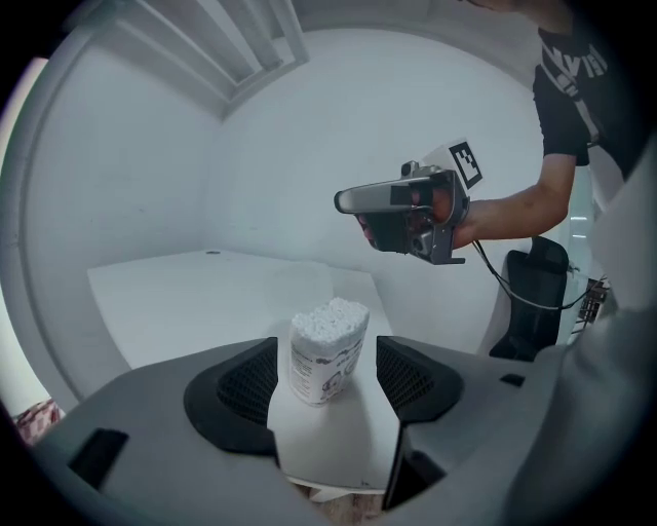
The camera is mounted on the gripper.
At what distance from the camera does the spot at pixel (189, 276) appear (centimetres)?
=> 33.5 centimetres
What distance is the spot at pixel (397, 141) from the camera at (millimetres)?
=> 552 millimetres
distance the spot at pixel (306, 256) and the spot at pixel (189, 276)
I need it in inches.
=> 18.1 inches
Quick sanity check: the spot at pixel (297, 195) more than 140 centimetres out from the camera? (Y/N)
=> N
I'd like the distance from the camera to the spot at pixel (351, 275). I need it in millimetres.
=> 558 millimetres
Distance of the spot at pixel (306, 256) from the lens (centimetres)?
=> 69.7 centimetres
